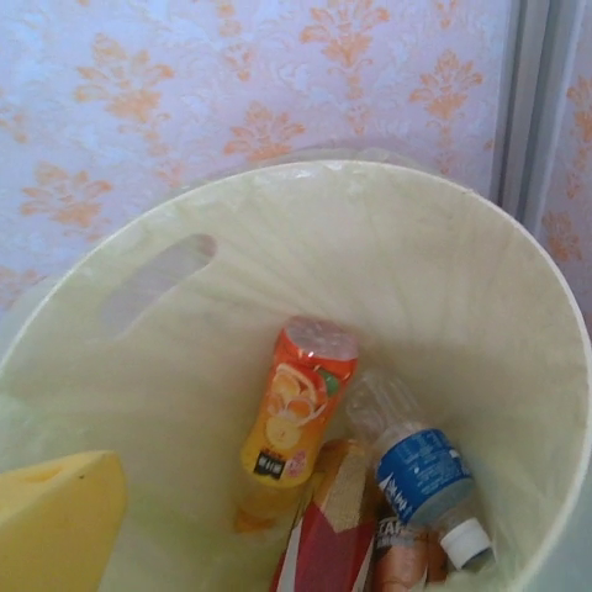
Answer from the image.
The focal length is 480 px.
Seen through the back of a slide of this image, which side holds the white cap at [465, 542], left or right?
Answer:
left
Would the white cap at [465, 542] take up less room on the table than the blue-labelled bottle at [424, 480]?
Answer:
yes
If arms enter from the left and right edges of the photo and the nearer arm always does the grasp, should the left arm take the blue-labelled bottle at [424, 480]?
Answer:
no
